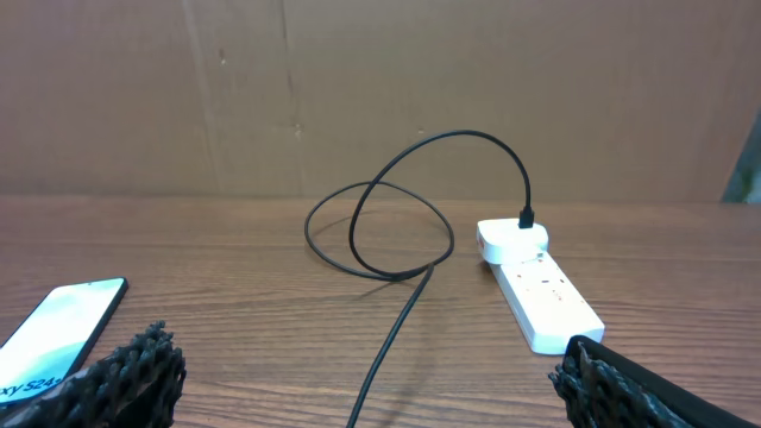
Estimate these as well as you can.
lateral offset of the phone located at (49, 345) from the gripper fingers?
[A] 12 inches right
[B] 12 inches left
-> B
What advance is still needed to bring the fingertips level with the phone located at (49, 345)?
[A] 7 inches
[B] 4 inches
-> A
